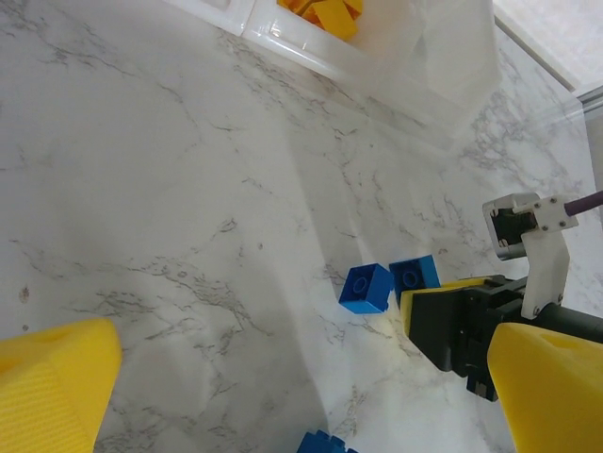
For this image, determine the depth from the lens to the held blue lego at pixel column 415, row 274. 0.288 metres.
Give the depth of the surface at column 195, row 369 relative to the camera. 0.218 metres.
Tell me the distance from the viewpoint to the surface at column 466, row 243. 0.393 metres.
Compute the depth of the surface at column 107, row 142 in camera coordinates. 0.219 metres.
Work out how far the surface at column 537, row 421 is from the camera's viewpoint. 0.077 metres.
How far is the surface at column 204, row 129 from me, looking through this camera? 0.256 metres.
